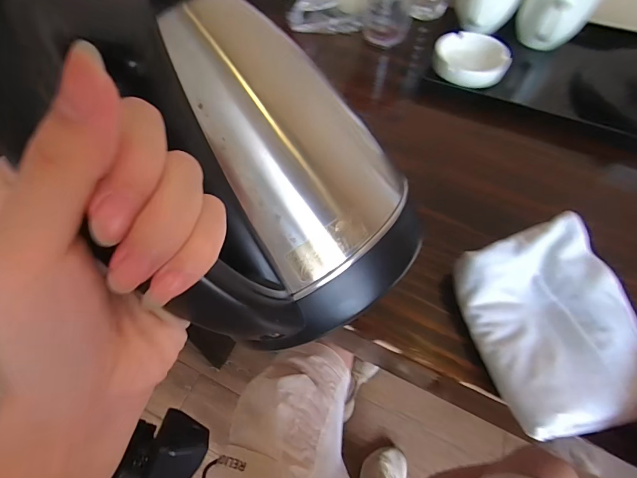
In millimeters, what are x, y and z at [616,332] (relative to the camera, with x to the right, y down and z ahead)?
(213, 68, 289)

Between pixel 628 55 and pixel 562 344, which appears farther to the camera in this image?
pixel 628 55

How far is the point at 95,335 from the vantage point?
0.345ft

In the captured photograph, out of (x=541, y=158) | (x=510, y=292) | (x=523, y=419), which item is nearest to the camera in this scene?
(x=523, y=419)

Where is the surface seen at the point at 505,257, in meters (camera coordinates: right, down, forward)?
(0.149, 0.015, 0.314)

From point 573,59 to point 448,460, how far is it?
926 millimetres

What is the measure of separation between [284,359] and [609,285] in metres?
0.405

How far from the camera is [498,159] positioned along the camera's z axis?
1.635 feet

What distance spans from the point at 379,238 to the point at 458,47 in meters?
0.432

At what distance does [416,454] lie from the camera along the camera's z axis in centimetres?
98.7

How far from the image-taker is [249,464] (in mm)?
445

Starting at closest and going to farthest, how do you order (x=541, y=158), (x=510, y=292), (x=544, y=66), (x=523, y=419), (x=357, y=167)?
(x=357, y=167)
(x=523, y=419)
(x=510, y=292)
(x=541, y=158)
(x=544, y=66)

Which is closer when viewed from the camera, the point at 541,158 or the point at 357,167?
the point at 357,167

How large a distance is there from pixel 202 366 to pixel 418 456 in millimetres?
618

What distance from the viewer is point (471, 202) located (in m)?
0.424

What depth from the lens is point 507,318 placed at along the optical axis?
0.307m

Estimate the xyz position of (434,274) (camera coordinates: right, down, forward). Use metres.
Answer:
(0.109, 0.034, 0.364)

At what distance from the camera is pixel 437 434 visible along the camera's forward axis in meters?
0.993

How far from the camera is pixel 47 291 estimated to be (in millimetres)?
89

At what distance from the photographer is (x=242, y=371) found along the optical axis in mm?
1011

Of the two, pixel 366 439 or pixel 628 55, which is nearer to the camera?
pixel 628 55

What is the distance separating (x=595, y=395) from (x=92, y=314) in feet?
1.051

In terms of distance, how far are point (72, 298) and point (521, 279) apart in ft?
1.058
